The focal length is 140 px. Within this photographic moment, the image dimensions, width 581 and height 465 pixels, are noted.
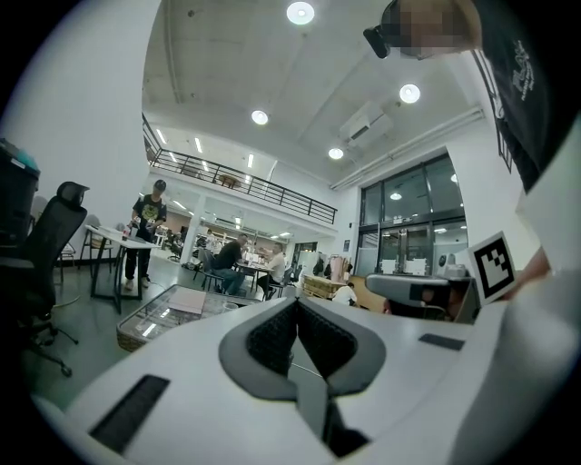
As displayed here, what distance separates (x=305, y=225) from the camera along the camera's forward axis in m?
5.267

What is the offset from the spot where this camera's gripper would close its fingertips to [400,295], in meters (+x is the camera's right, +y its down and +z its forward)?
(0.122, 0.023, 0.021)

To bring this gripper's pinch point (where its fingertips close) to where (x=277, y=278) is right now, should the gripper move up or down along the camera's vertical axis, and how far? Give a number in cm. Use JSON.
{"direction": "down", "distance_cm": 87.8}

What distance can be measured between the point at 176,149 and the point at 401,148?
10.131 metres

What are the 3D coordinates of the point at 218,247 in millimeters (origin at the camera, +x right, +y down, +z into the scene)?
(-2454, 500, 4207)

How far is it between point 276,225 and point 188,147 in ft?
20.516

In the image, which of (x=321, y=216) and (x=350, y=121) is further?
(x=321, y=216)

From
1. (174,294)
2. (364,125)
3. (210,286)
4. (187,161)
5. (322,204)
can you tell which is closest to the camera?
(174,294)

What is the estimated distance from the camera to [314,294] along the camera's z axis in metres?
4.052

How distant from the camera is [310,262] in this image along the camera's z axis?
20.019ft

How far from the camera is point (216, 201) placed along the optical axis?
4236mm

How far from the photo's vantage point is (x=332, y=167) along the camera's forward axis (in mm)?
5887

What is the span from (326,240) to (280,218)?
2565 mm

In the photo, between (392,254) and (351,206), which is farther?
(351,206)

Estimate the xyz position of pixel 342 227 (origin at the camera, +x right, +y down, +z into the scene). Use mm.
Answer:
(2082, -204, 5511)

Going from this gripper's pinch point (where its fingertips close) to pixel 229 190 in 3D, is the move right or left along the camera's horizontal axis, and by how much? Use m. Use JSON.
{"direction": "left", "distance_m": 2.079}

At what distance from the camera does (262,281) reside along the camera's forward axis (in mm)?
2598

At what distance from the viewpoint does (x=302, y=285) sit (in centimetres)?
466.0

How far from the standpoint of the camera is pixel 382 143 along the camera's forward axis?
3942mm

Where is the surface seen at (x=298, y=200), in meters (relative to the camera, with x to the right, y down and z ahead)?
(0.229, -1.303, 5.459)

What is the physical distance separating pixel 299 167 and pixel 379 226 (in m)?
3.872

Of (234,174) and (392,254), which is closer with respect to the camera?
(392,254)

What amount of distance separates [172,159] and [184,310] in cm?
628.3

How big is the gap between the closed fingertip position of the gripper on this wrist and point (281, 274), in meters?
2.767

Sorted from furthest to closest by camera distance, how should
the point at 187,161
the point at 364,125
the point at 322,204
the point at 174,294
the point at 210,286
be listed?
the point at 322,204
the point at 187,161
the point at 364,125
the point at 210,286
the point at 174,294

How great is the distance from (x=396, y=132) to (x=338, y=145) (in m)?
2.192

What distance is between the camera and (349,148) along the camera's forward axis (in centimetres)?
462.8
